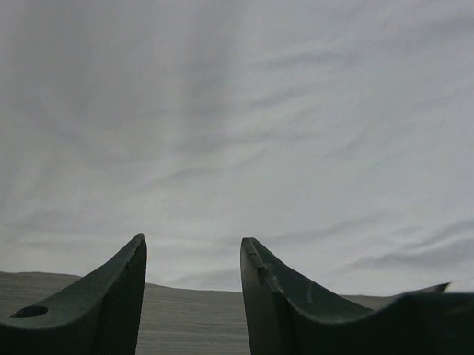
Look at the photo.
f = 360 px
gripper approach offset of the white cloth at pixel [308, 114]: 9.2 cm.
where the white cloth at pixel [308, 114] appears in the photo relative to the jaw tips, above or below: Above.
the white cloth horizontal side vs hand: Right.
